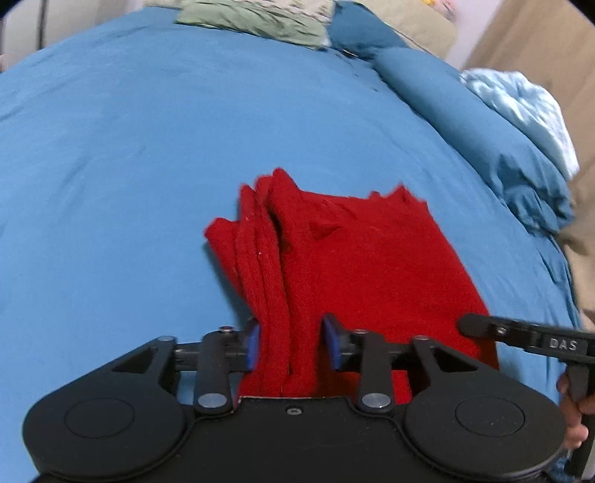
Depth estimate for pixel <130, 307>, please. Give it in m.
0.146 m.
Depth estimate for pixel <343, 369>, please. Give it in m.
0.105 m.
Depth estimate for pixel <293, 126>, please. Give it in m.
0.359 m.
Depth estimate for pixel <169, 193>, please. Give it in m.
0.209 m.
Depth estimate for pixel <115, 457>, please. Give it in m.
0.035 m.
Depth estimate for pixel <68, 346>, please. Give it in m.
0.114 m.
